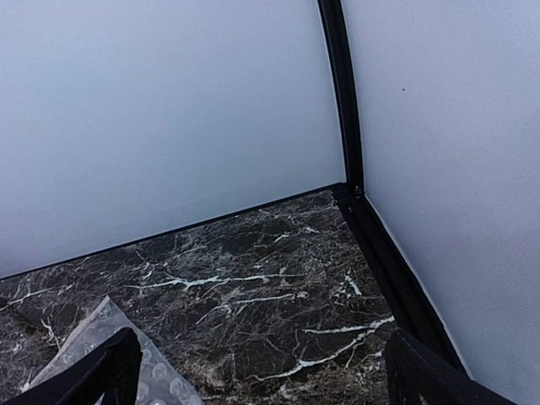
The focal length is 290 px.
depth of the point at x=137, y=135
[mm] 484 mm.
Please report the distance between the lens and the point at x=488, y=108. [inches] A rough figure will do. 7 in.
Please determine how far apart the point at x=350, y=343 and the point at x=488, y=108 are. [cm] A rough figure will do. 29 cm.
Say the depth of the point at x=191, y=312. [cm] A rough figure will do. 41 cm.
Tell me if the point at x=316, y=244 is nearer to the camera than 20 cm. Nope.
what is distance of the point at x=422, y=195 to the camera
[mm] 323 mm.
